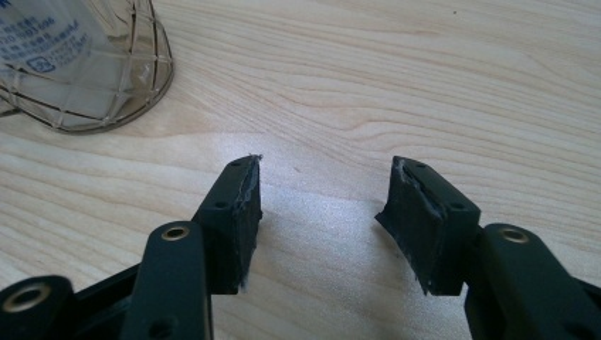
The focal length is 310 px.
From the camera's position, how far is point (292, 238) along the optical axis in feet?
0.355

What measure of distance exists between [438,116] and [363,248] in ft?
0.227

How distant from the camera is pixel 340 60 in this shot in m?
0.154

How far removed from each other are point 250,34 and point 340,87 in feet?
0.203

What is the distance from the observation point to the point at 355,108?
0.137 m

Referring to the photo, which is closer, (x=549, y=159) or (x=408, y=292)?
(x=408, y=292)

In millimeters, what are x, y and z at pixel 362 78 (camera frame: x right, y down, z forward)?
(30, -43, 147)

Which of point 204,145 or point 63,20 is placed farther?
point 204,145

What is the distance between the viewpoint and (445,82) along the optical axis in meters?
0.144

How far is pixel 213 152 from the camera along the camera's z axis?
0.420ft

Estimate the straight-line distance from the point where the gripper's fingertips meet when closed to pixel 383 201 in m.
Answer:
0.023

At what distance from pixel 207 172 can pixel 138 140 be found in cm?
3.7

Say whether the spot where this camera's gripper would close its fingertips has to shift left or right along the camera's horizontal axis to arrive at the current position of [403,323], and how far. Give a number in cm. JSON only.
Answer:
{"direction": "right", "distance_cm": 2.3}

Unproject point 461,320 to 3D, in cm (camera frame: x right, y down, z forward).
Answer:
(4.9, 4.6, 9.3)

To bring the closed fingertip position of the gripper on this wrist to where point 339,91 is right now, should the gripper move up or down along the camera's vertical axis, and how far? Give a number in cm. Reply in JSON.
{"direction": "up", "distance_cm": 4.3}

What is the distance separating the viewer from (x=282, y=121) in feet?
0.444

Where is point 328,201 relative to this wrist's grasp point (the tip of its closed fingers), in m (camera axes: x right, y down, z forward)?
(0.002, 0.005, 0.002)

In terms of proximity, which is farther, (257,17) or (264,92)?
(257,17)

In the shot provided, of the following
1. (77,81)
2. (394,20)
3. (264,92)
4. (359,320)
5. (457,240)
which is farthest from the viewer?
(394,20)

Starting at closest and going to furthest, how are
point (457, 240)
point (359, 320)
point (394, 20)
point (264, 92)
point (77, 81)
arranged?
point (457, 240), point (359, 320), point (77, 81), point (264, 92), point (394, 20)

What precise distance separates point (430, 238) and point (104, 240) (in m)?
0.109

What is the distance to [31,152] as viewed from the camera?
0.131 meters

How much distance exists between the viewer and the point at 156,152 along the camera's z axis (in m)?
0.129

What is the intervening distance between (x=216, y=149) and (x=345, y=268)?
0.229ft

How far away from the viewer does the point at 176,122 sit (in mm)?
137

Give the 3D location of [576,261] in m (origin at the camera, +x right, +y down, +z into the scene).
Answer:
(0.091, 0.030, 0.101)

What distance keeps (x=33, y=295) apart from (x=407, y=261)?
96 millimetres
